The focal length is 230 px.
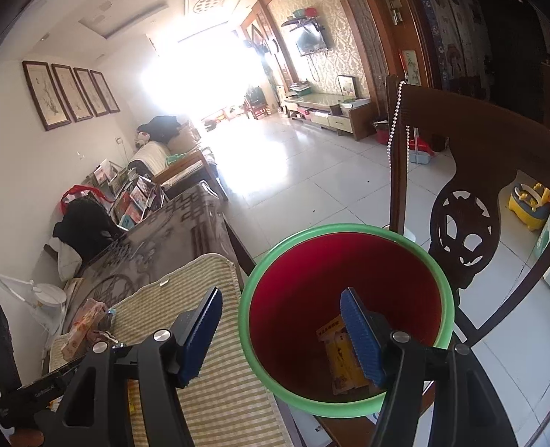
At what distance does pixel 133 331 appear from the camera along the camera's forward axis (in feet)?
1.182

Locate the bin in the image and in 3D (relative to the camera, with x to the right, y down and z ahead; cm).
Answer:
(251, 293), at (-2.9, 8.6, 27.0)

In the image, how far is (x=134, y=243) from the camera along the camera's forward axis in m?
0.657

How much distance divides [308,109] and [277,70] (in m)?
1.602

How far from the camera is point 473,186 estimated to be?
0.909ft

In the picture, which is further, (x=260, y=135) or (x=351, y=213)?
(x=260, y=135)

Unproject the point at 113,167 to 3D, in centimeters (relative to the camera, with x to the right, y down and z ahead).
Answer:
(-143.4, -51.8, 159.9)

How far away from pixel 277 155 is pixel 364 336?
2750mm

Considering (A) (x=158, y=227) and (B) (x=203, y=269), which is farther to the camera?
(A) (x=158, y=227)

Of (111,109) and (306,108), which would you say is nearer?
(111,109)

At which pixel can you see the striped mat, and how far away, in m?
[222,392], 0.226 m

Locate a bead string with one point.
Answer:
[390,140]

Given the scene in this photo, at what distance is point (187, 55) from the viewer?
3581 millimetres

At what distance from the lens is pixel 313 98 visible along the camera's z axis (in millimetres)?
2903

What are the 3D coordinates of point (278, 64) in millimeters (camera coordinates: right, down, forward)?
(36, -2994, 3504)

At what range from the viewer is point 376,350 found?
2.57 inches

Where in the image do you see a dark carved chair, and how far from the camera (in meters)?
(462, 230), 0.329 meters

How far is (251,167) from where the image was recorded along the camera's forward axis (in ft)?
8.800

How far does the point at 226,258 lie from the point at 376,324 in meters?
0.388

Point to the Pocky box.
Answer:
[82, 330]

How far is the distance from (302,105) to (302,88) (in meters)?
0.422

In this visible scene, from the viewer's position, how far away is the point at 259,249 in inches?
61.05
